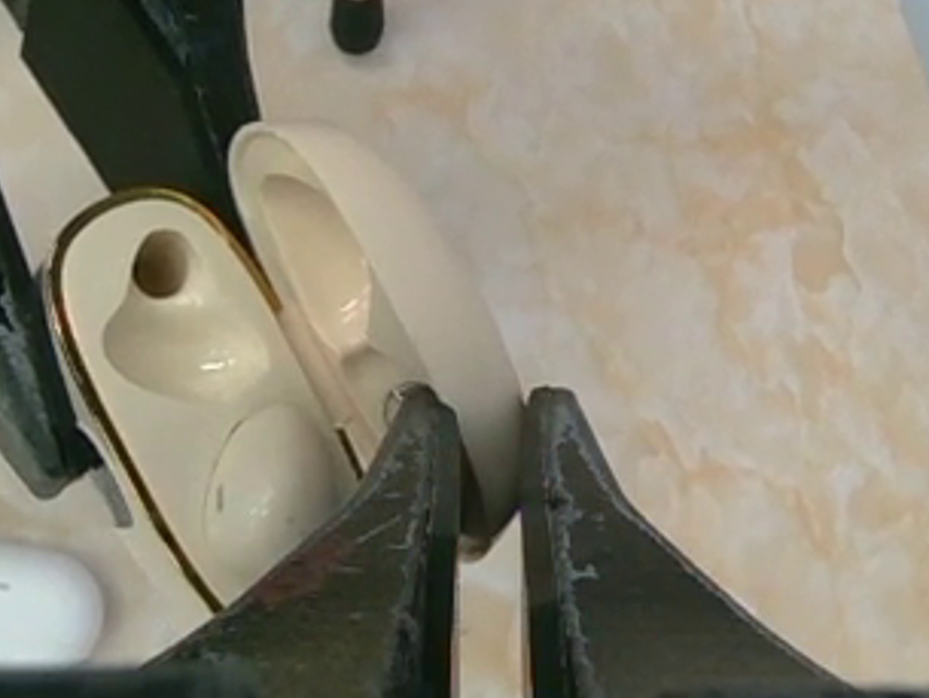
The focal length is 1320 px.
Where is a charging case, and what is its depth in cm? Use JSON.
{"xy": [245, 349], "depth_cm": 14.6}
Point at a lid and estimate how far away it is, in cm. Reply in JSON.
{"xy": [388, 315], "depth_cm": 13.5}
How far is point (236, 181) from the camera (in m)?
0.148
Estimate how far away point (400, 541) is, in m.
0.098
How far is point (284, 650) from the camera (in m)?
0.077
